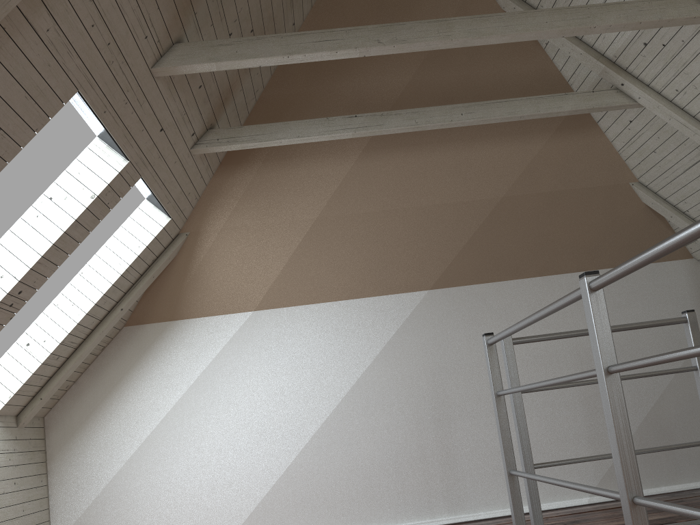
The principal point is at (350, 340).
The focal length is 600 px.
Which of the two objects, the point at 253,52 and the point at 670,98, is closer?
the point at 253,52

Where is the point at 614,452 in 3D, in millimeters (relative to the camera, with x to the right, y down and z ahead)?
(514, 218, 1169)

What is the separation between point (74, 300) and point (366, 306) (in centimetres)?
151

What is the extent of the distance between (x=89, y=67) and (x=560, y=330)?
2691 mm

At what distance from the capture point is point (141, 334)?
3350 mm

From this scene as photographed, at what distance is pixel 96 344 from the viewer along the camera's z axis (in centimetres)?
310

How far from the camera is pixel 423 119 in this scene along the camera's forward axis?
107 inches

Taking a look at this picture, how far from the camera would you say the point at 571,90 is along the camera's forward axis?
9.91 feet

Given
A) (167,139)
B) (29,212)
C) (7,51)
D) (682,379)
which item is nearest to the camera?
(7,51)

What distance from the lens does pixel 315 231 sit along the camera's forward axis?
10.6 feet

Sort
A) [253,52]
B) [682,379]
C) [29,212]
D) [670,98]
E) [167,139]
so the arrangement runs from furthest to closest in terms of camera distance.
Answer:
[682,379] → [670,98] → [167,139] → [29,212] → [253,52]

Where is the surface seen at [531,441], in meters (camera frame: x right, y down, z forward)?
(1.01, 0.56, 3.35)

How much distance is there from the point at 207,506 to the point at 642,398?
2497mm

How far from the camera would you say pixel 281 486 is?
128 inches

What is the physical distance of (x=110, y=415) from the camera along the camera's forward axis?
328cm

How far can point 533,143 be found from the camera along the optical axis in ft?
10.2

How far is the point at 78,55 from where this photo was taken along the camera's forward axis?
5.74 ft

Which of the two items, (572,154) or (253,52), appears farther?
(572,154)

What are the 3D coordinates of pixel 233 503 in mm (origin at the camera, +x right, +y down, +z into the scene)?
(-627, 876, 3235)

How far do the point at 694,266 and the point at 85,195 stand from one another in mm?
3282

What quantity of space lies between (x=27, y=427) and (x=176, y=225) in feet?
4.20

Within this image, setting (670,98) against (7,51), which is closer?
(7,51)

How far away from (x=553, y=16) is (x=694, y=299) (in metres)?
2.08
